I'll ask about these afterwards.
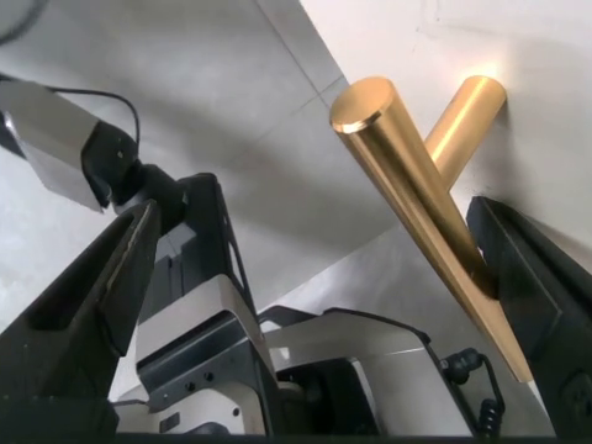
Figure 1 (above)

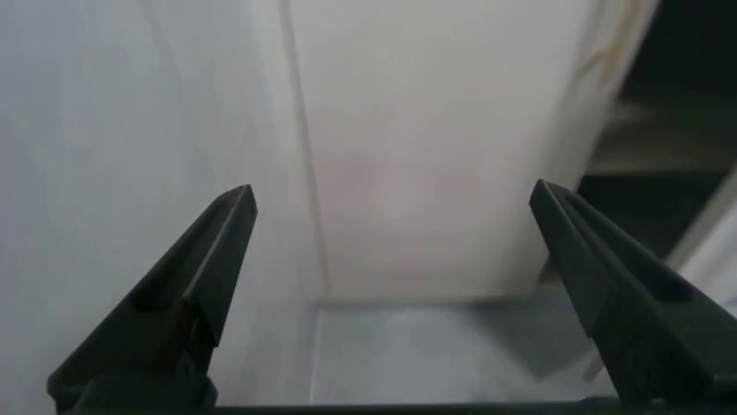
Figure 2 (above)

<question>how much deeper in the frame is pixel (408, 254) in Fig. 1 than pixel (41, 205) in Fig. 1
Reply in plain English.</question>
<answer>It's 0.183m deeper.</answer>
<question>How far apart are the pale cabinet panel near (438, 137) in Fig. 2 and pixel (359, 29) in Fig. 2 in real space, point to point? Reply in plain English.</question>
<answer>The distance is about 0.177m.</answer>
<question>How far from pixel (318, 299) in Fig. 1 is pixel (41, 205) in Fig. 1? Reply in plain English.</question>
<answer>My estimate is 0.594m.</answer>
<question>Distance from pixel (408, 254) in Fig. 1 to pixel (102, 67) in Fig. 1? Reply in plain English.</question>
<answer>Roughly 0.664m in a straight line.</answer>
